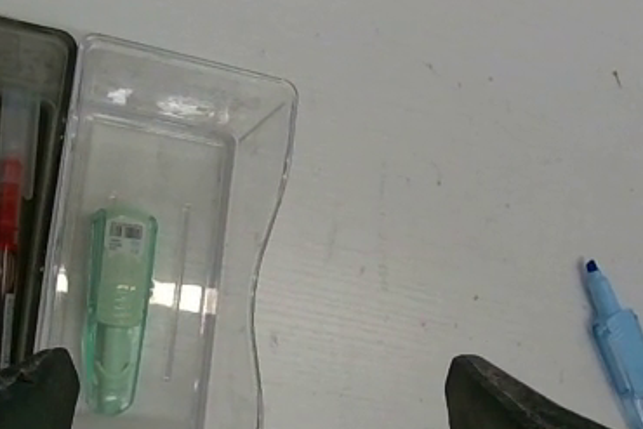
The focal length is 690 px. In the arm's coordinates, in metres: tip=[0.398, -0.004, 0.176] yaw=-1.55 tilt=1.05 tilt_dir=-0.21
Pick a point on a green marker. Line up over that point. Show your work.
Green marker: pixel (124, 231)
Spot straight below the gripper: (142, 370)
Offset right in the image ≈ -0.011 m
Offset up in the image ≈ 0.057 m
Image right, in the arm's axes = (cos(yaw), sin(yaw)) = (cos(-1.55), sin(-1.55)) = (0.021, -1.000)
Image up, in the arm's axes = (-sin(yaw), cos(yaw)) = (1.000, 0.021)
Move = offset right × image right + offset up × image up = -0.011 × (0.021, -1.000) + 0.057 × (1.000, 0.021) = (0.057, 0.012) m
Goal = tip + move = (0.398, -0.004) + (0.057, 0.012) = (0.455, 0.008) m
Length of the move = √(0.057² + 0.012²) = 0.058 m
Lined up before the move (within 0.02 m)? 0.058 ≥ 0.02, so no
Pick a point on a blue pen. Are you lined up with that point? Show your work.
Blue pen: pixel (617, 336)
Spot straight below the gripper: (142, 370)
Offset right in the image ≈ 0.254 m
Offset up in the image ≈ 0.018 m
Image right, in the arm's axes = (cos(yaw), sin(yaw)) = (cos(-1.55), sin(-1.55)) = (0.021, -1.000)
Image up, in the arm's axes = (-sin(yaw), cos(yaw)) = (1.000, 0.021)
Move = offset right × image right + offset up × image up = 0.254 × (0.021, -1.000) + 0.018 × (1.000, 0.021) = (0.023, -0.254) m
Goal = tip + move = (0.398, -0.004) + (0.023, -0.254) = (0.421, -0.258) m
Length of the move = √(0.023² + (-0.254)²) = 0.255 m
Lined up (within 0.02 m)? 0.255 ≥ 0.02, so no
